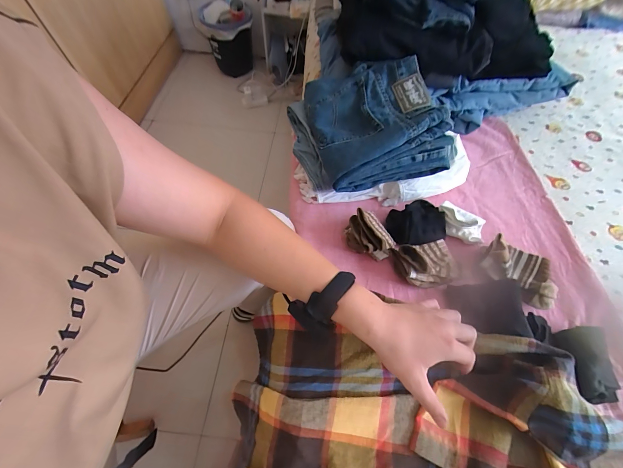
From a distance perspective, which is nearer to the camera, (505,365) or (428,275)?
(505,365)

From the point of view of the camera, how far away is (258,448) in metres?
0.378

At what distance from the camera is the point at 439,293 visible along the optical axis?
48.5cm

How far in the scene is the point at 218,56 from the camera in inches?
54.33

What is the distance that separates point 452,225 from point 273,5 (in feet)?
3.922

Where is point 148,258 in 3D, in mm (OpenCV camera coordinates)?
(-248, 38, 425)

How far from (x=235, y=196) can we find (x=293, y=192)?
254 mm

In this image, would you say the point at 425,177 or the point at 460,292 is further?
the point at 425,177

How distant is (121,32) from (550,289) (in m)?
1.561

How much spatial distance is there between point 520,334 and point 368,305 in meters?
0.238

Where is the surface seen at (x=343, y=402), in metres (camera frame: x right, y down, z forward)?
(0.043, 0.226, 0.374)

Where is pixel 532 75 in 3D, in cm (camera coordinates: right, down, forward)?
(54.9, -39.1, 69.0)

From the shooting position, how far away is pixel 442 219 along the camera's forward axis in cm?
52.3

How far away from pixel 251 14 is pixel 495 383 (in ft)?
5.038

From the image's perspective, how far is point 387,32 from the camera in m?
0.612

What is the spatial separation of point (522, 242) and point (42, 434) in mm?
743

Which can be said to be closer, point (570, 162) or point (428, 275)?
point (428, 275)

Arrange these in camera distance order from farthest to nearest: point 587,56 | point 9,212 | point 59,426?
point 587,56, point 59,426, point 9,212

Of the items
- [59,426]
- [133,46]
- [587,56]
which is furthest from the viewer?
[133,46]

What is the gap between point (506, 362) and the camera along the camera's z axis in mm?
389

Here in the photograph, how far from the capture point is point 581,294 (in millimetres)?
495

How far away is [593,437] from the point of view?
330 mm

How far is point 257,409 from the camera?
41.4 centimetres
